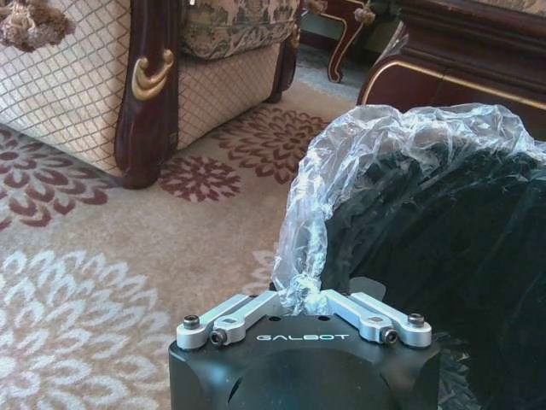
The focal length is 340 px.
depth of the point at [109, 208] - 750 mm
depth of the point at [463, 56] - 521 mm
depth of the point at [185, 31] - 727 mm
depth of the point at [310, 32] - 2532 mm
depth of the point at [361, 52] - 2080 mm
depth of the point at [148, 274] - 630 mm
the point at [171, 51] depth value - 691 mm
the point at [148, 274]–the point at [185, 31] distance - 522 mm
